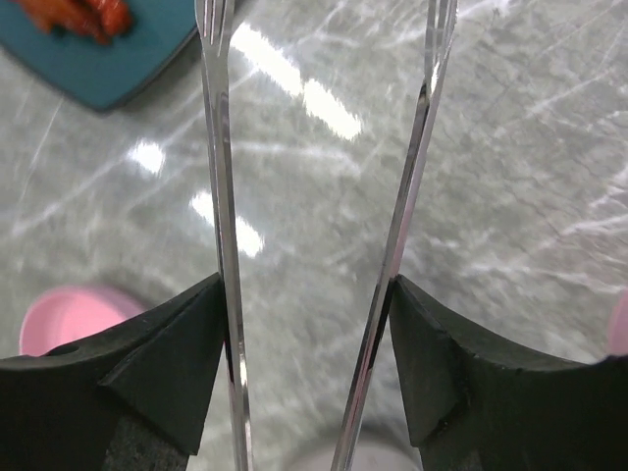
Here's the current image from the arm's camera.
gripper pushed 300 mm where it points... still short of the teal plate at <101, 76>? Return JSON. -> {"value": false}
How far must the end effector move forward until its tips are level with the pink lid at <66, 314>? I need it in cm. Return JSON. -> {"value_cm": 4.7}
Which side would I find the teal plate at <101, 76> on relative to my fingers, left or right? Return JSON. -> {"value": "left"}
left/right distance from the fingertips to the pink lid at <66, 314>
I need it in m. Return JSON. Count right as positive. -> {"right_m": -0.176}
